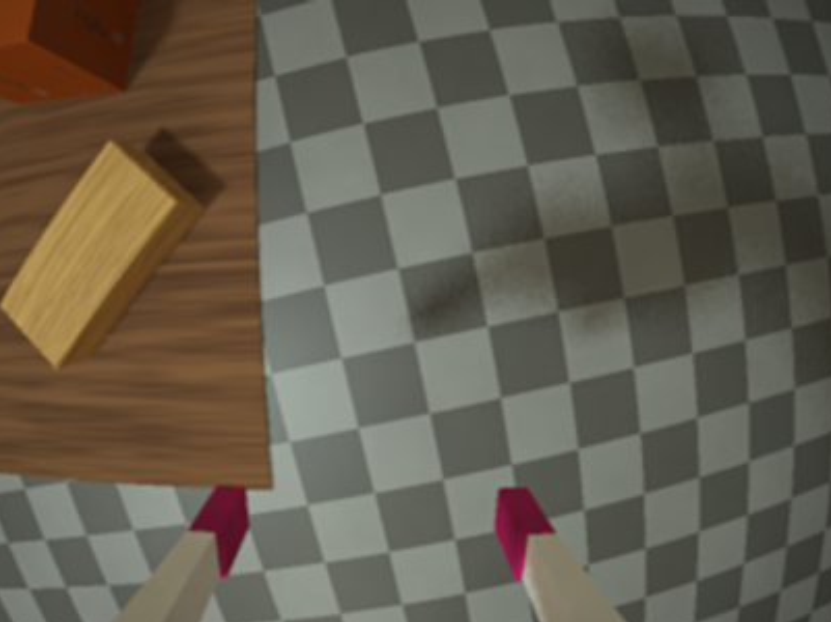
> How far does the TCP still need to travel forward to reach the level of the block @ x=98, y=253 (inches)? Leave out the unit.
5
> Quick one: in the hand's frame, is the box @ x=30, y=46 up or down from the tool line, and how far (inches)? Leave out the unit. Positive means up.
+7
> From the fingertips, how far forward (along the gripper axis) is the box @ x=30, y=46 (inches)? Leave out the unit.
3
